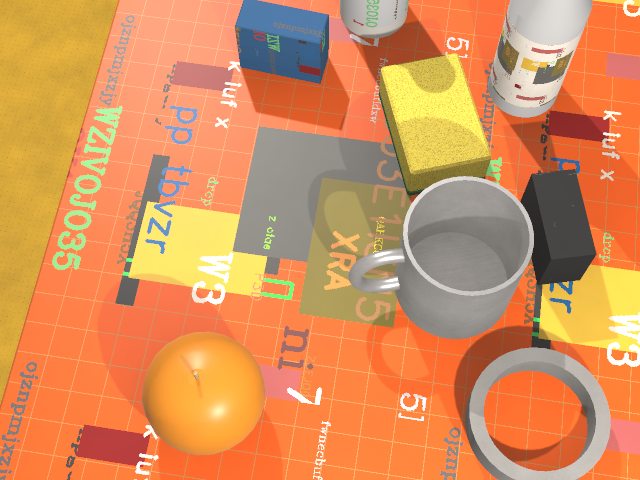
Is the separation between the mug at x=458, y=254 and the camera under 200 centimetres? (Y/N) -> Y
Check whether the distance from the camera to the box at x=282, y=40 exceeds 100 centimetres. (Y/N) -> N
Range to the surface at x=155, y=29? -> 83.6 centimetres
how far the mug at x=458, y=254 from the surface at x=155, y=29 -> 31.8 centimetres
distance camera the sponge at x=433, y=121 -> 75.5 centimetres
how far away is the surface at x=273, y=76 from the camera in this shot -> 81.7 centimetres
